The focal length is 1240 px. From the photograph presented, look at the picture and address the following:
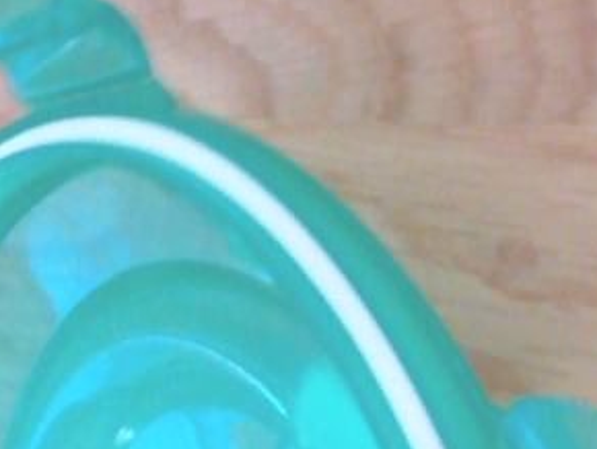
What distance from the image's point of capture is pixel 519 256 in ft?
0.552

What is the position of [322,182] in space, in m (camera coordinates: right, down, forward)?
(0.004, -0.007, 0.193)

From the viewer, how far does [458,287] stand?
17.5 centimetres

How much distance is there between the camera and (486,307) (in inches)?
6.74

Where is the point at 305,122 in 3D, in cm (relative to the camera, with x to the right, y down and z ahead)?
(0.1, -1.6, 19.6)

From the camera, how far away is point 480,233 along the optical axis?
0.173 metres

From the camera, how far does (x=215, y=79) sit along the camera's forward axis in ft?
0.696

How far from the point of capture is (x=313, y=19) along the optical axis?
0.197m

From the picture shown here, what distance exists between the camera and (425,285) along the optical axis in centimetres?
17.8

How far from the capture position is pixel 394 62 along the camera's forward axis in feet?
0.609

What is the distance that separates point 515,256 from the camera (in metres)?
0.169

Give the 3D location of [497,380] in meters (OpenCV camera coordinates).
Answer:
(0.026, 0.021, 0.169)
